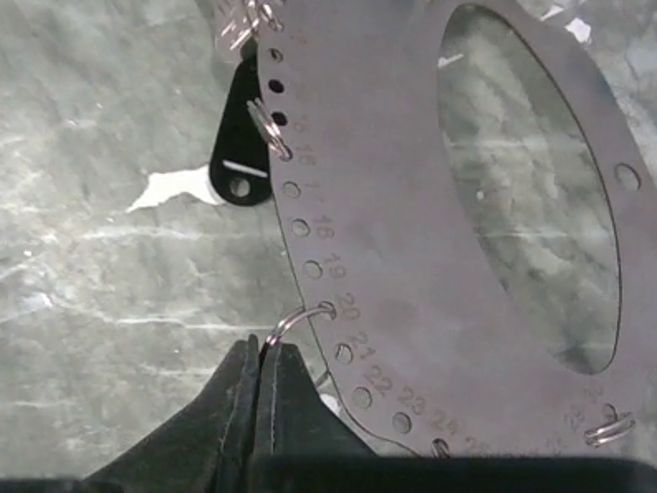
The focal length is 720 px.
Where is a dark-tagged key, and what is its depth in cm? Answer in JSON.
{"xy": [240, 186], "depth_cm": 22.8}
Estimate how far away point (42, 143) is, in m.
0.234
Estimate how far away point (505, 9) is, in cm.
22.4
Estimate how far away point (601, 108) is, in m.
0.222
